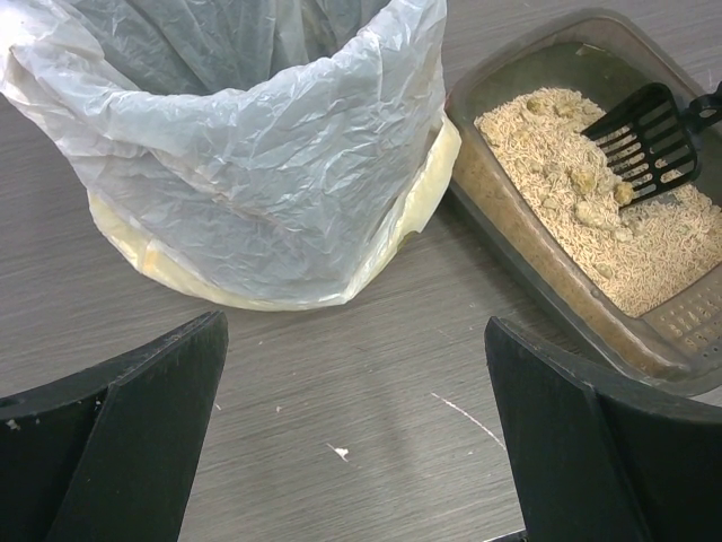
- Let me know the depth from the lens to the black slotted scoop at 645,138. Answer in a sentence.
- The range from the camera to the black slotted scoop at 645,138 is 41.9 cm.
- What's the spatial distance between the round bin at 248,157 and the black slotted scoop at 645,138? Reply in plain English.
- Straight-line distance, the round bin at 248,157 to the black slotted scoop at 645,138: 40.0 cm.
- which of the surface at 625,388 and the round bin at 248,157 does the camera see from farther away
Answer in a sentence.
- Between the surface at 625,388 and the round bin at 248,157, the more distant from the lens is the round bin at 248,157.
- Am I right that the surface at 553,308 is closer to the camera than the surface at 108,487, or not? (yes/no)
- no
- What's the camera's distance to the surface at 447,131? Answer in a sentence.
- Measured from the camera, the surface at 447,131 is 35.3 cm away.
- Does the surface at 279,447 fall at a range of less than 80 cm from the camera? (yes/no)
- yes
